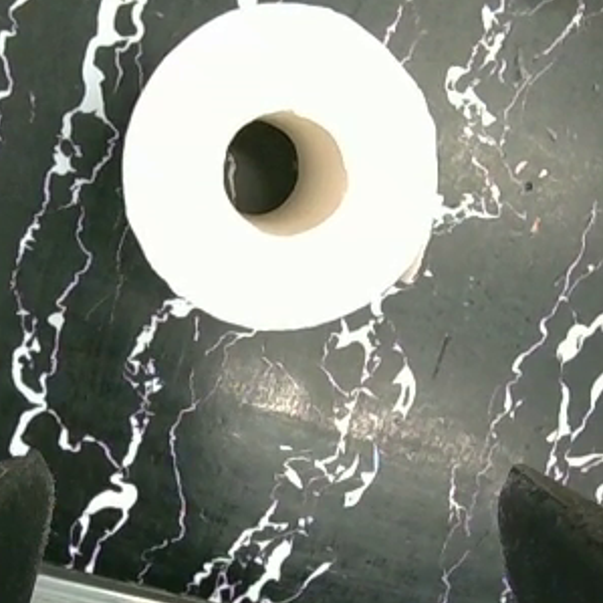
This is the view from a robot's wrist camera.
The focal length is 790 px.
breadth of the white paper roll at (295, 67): 103 mm
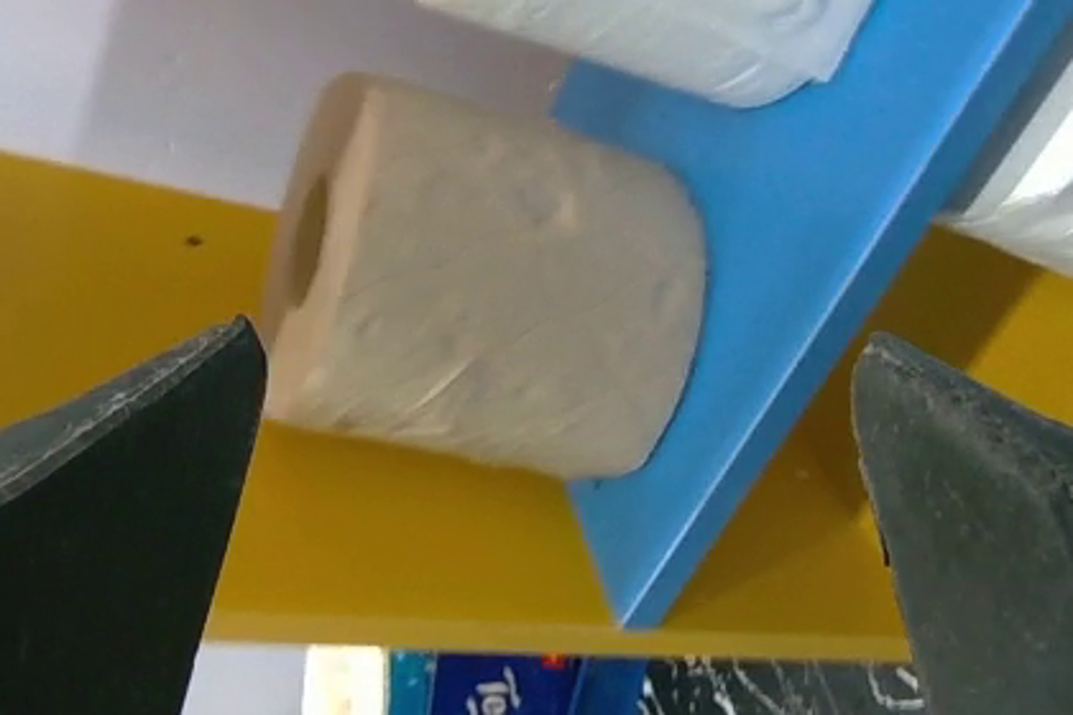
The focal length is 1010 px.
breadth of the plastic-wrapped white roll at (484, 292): 94 mm
